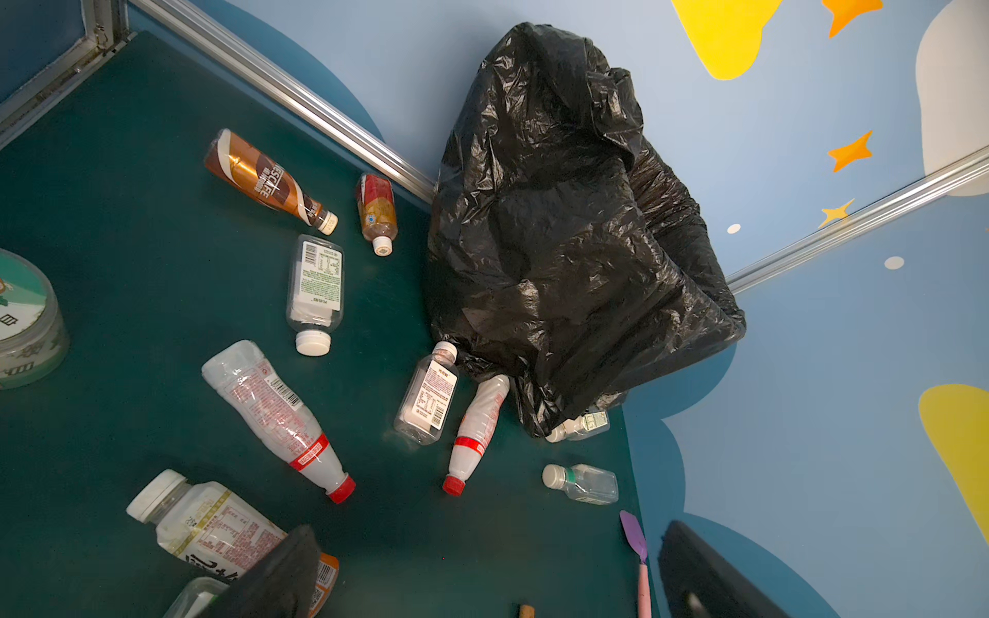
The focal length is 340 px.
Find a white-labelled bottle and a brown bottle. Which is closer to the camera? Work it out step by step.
White-labelled bottle: at (479, 423), depth: about 54.1 cm
Brown bottle: at (235, 159), depth: about 43.5 cm
Depths: 43.5 < 54.1
Closer: brown bottle
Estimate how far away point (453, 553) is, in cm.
49.2
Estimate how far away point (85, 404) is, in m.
0.318
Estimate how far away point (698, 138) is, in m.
0.602
